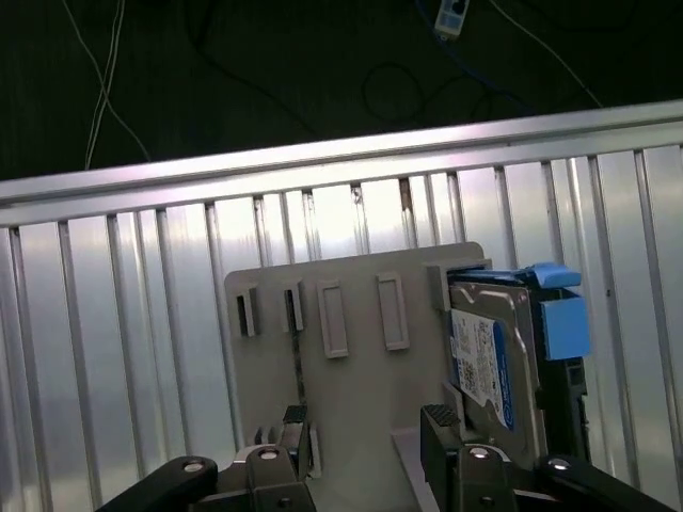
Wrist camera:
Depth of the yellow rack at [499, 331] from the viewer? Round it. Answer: There isn't a yellow rack in this view.
Point to the fixture, then give the depth in centimetres. Answer: [351, 385], 33 cm
Point to the disk, then give the depth in centimetres. Answer: [487, 357], 25 cm
Please compute the straight-line distance between point [145, 146] and point [137, 64]. Round it. Answer: Approximately 23 cm
